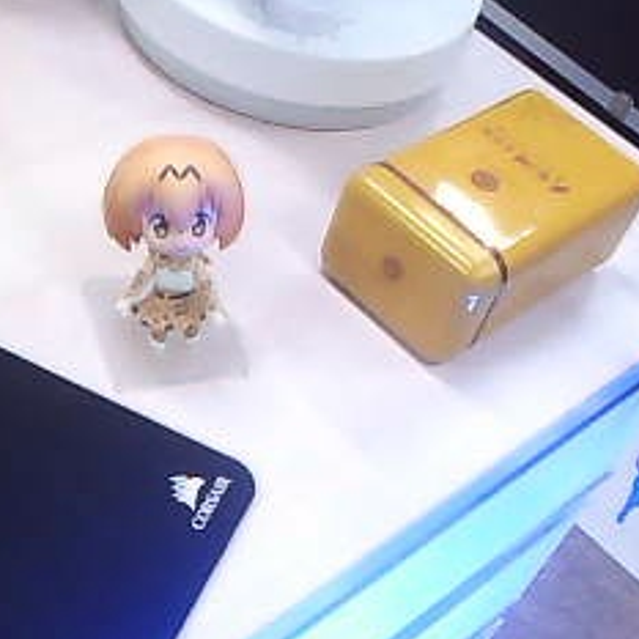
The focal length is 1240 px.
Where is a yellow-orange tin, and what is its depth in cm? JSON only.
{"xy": [451, 234], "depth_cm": 53.4}
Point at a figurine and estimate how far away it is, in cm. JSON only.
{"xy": [171, 196], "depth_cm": 47.1}
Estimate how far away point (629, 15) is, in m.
1.81
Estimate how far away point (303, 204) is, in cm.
62.1
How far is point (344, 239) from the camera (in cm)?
57.0
